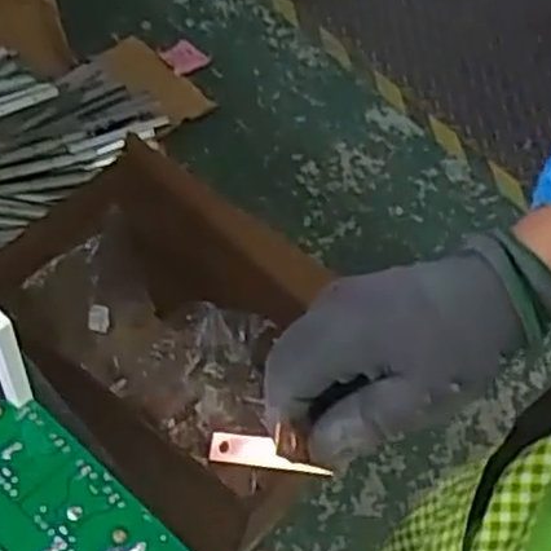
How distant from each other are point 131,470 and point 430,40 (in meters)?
1.174

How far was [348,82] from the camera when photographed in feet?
5.992

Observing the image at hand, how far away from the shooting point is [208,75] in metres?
1.792

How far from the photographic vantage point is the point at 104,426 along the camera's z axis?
1.157m

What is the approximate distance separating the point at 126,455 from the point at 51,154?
621 mm

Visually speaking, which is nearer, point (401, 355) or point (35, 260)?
point (401, 355)

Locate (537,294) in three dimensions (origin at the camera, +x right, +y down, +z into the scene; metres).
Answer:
(0.115, 0.009, 0.396)

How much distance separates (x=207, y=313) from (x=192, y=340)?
47mm

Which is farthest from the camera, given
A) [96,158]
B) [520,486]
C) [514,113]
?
[514,113]

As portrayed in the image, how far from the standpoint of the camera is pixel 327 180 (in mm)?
1701

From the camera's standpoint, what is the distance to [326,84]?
181.0 centimetres

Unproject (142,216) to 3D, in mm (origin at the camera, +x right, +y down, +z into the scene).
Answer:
(-198, -87, 1307)

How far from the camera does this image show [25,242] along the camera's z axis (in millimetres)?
1243

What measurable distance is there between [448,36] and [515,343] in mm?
1631

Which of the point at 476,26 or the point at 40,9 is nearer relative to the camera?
the point at 40,9

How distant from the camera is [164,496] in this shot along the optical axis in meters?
1.217

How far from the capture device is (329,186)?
169.3 centimetres

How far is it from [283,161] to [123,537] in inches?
52.19

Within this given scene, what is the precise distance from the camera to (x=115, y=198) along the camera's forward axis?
127.9cm

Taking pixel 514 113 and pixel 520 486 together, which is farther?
pixel 514 113

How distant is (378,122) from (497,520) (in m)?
1.419

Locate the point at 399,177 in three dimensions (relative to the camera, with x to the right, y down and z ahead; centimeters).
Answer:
(23.5, -18.6, 172.9)

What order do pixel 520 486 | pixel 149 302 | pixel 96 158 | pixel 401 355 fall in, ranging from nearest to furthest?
1. pixel 401 355
2. pixel 520 486
3. pixel 149 302
4. pixel 96 158
